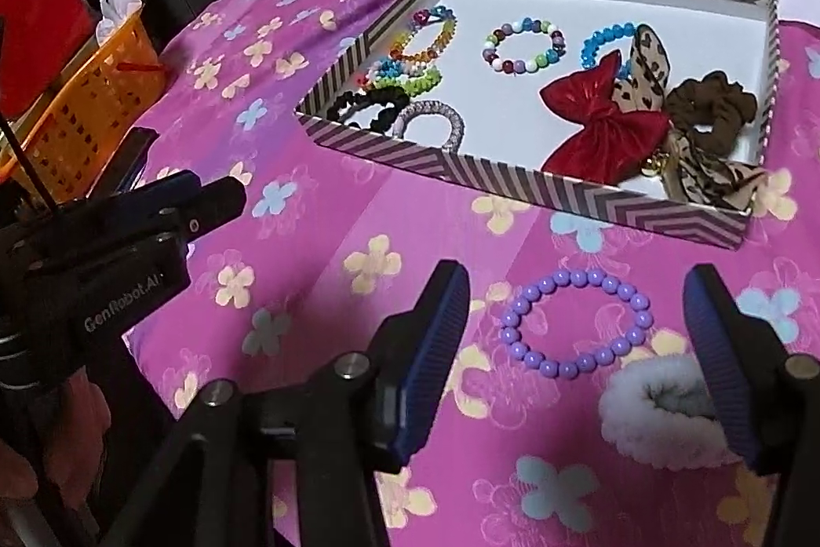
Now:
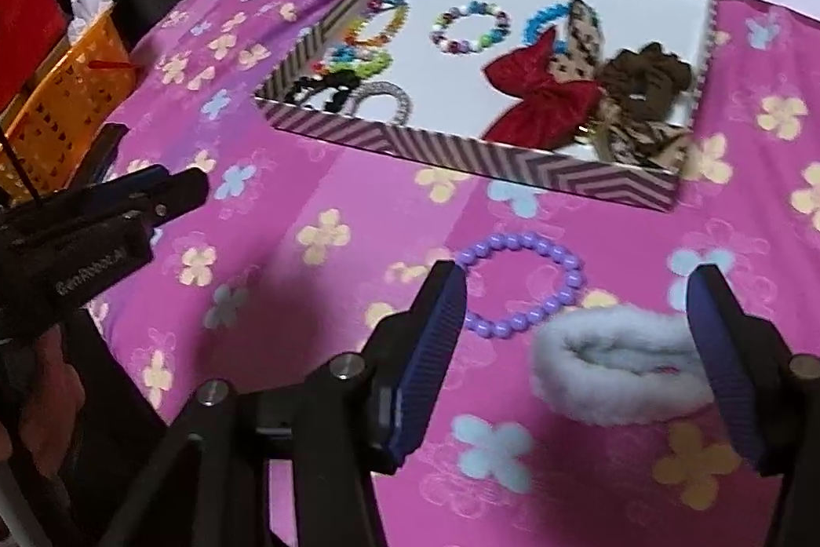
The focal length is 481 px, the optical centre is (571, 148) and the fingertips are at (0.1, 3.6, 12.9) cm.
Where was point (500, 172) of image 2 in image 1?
[563, 204]
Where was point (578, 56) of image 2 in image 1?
[644, 85]
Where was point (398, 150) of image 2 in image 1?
[453, 176]
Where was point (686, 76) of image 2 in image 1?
[752, 108]
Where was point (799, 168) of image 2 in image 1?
out of view
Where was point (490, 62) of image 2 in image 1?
[547, 85]
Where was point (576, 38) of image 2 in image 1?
[642, 66]
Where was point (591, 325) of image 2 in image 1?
[670, 372]
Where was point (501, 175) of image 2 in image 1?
[564, 207]
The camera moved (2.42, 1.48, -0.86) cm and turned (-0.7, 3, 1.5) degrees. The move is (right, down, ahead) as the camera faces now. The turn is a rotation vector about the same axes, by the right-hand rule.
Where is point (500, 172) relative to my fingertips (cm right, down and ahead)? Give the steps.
Same point in image 1: (563, 204)
Lens distortion: small
With the camera's turn undone = (563, 204) rotated by (0.7, -3, -1.5) degrees = (539, 199)
Disparity in x = 539 - 500 = 39 px
Pixels from centre = 539 - 571 = -32 px
Depth = (focal length * move right - pixels from centre * move ahead) / disparity = (481 * 2.42 - (-32) * (-0.86)) / 39 = (1164.02 - 27.52) / 39 = 1136.5 / 39 = 29.1 cm
Right of the camera = (x - centre x) * depth / focal length = (500 - 571) * 29.1 / 481 = -4.3 cm
Down from the camera = (y - centre y) * depth / focal length = (172 - 148) * 29.1 / 481 = 1.5 cm
From the fingertips = (right, down, depth) - fingertips = (-4.3, 1.5, 29.1) - (0.1, 3.6, 12.9) = (-4.4, -2.1, 16.2) cm
Between the fingers? no
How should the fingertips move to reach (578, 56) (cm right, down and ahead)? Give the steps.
Same point in image 1: (644, 85)
Lens distortion: small
With the camera's turn undone = (644, 85) rotated by (0.7, -3, -1.5) degrees = (617, 78)
Disparity in x = 617 - 578 = 39 px
Pixels from centre = 617 - 571 = 46 px
Depth = (focal length * move right - pixels from centre * move ahead) / disparity = (481 * 2.42 - 46 * (-0.86)) / 39 = (1164.02 - (-39.56)) / 39 = 1203.58 / 39 = 30.9 cm
Right of the camera = (x - centre x) * depth / focal length = (578 - 571) * 30.9 / 481 = 0.4 cm
Down from the camera = (y - centre y) * depth / focal length = (56 - 148) * 30.9 / 481 = -5.9 cm
From the fingertips = (right, down, depth) - fingertips = (0.4, -5.9, 30.9) - (0.1, 3.6, 12.9) = (0.3, -9.5, 18.0) cm
Between the fingers? no
